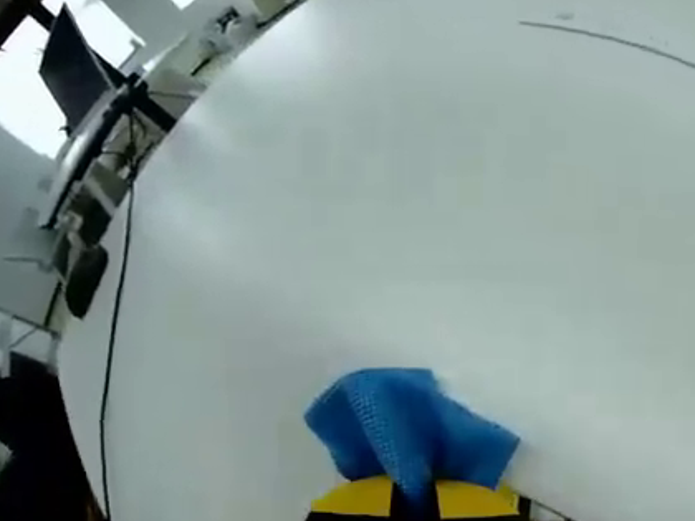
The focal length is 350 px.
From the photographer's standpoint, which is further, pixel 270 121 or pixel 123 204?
pixel 123 204

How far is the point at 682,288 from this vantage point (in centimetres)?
9.9

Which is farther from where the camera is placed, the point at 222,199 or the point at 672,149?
the point at 222,199

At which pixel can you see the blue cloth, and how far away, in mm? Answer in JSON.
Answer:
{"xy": [402, 422], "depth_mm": 100}

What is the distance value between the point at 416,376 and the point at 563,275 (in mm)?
79

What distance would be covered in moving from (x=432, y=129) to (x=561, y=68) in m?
0.111

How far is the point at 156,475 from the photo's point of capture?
7.42 inches

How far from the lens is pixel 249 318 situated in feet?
0.663

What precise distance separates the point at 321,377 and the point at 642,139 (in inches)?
8.68

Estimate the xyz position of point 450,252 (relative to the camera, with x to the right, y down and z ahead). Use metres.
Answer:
(0.048, -0.005, 0.159)

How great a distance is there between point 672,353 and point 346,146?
223mm

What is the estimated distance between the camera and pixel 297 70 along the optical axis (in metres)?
0.350

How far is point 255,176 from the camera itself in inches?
10.69

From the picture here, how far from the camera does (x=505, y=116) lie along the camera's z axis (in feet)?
0.607

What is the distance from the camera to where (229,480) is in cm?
15.9

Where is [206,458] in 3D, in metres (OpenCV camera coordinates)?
(-0.090, 0.113, 0.173)

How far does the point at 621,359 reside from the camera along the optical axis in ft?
0.334
